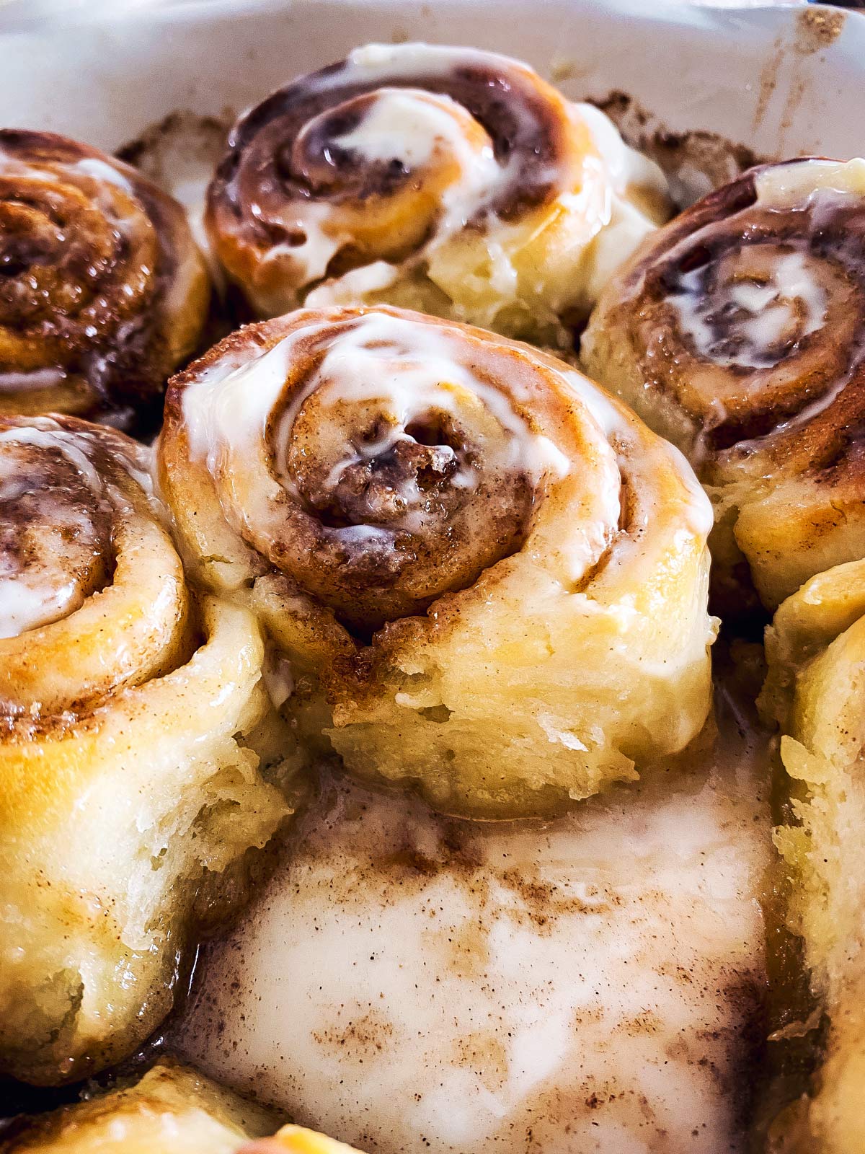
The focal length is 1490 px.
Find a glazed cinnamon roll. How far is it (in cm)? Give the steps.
Pixel: (449, 552)
Opposite edges: (195, 363), (689, 736)
Size in pixels = √((689 − 195)² + (736 − 363)²) = 619 px
True size ≈ 8.7 cm
Distance = focal length × true size / size in pixels = 1490 × 8.7 / 619 = 20.9 cm
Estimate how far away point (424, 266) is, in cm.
25.3
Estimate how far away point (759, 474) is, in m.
0.22
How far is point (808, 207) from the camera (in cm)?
23.5
